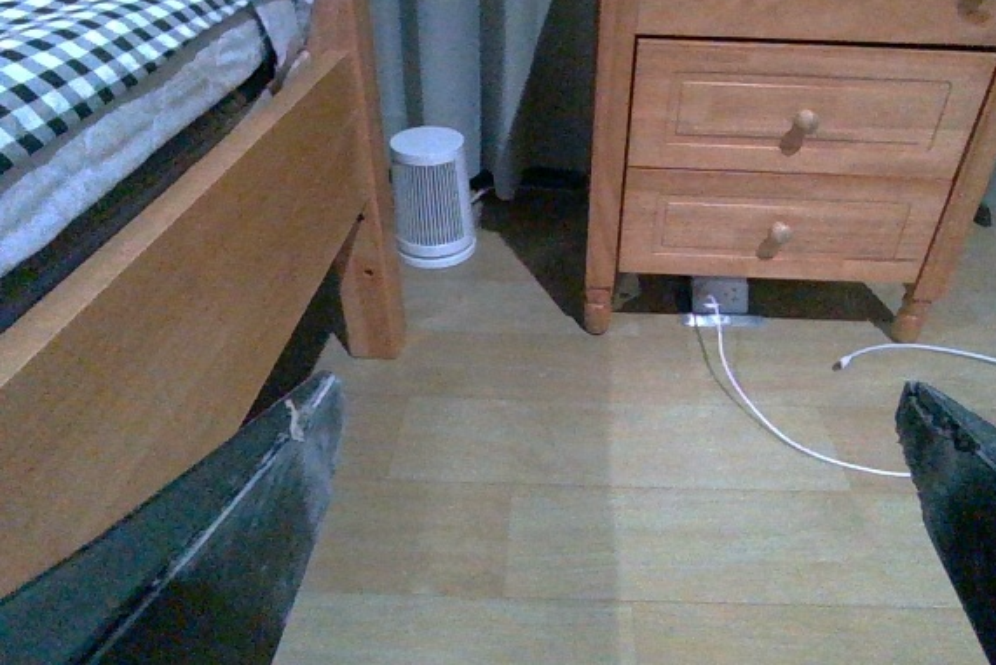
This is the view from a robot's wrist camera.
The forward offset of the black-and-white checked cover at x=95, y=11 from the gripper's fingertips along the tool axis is 33.4 centimeters.
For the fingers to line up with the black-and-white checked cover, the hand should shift 27.2 centimeters left.
